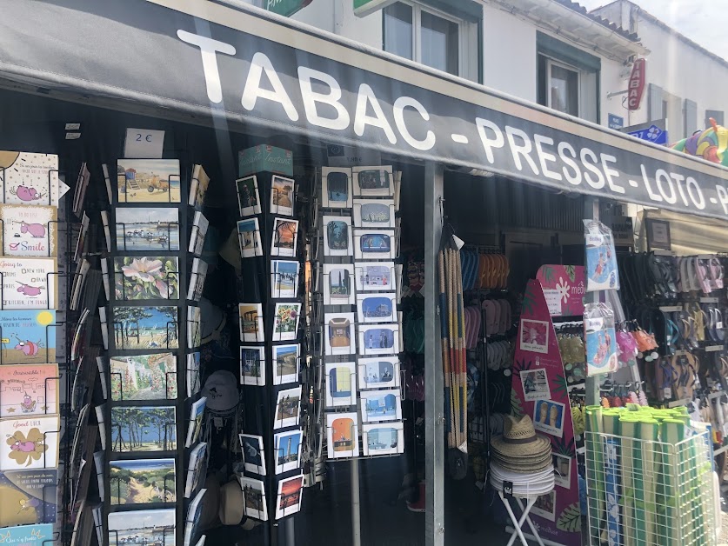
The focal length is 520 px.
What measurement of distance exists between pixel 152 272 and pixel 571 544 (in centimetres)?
325

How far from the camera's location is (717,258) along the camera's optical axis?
5.56 metres

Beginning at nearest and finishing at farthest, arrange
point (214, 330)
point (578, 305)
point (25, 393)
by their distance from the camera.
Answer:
point (25, 393) → point (214, 330) → point (578, 305)

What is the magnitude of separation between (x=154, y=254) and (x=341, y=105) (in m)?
1.08

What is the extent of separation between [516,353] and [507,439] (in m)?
0.73

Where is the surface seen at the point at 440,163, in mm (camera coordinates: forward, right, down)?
(2523, 372, -531)

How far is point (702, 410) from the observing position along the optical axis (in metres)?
5.25

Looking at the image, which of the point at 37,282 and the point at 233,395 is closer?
the point at 37,282

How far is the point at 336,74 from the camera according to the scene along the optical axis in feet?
6.72

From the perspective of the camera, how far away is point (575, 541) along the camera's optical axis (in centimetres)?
354

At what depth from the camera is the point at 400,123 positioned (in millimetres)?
2201

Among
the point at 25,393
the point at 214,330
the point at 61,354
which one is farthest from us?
the point at 214,330

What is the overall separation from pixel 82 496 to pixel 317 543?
6.16ft

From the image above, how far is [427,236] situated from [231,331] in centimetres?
149

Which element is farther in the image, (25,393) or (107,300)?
(107,300)

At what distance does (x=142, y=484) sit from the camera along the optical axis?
90.6 inches

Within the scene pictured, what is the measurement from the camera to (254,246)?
8.57ft

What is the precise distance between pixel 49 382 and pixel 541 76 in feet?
21.4

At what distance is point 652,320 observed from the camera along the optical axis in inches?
194

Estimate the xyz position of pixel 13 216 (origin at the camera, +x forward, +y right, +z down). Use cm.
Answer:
(193, -130, -21)

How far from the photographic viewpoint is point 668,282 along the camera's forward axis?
4.96 meters

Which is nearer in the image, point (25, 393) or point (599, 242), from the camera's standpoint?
point (25, 393)

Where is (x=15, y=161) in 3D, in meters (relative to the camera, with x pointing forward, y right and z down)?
(1.94, -1.30, -0.42)
